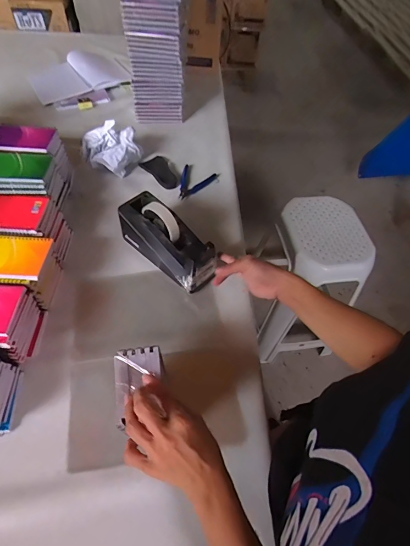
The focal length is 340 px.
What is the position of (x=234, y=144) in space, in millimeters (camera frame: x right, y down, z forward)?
(208, -889, 2324)

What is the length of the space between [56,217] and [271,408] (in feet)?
3.38

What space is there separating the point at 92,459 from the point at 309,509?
325 mm

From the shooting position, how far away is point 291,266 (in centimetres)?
105.9

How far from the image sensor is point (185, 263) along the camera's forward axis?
588mm

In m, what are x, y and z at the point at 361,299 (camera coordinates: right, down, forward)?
(0.729, 0.122, 1.563)

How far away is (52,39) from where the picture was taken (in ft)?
3.72

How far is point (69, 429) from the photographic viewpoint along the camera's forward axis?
495 mm

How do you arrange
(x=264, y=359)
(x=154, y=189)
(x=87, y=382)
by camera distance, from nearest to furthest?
(x=87, y=382) < (x=154, y=189) < (x=264, y=359)

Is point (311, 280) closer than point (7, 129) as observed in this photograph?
No

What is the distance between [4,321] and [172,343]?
25.7 centimetres

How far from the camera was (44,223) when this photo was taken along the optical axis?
1.984 ft

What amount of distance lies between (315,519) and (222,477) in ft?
0.37

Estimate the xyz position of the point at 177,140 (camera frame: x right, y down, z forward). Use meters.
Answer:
(-0.077, -0.367, 0.927)

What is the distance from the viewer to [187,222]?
0.75 meters

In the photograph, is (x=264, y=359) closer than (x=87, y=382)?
No

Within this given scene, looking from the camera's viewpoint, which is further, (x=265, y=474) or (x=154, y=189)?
(x=154, y=189)

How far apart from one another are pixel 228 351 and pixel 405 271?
1.36 m

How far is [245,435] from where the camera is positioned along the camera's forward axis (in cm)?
50.3

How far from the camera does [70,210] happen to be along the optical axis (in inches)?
29.19

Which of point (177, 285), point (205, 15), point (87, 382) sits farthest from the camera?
point (205, 15)

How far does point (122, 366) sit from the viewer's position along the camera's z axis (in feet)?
1.38

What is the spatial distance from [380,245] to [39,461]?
157.1cm
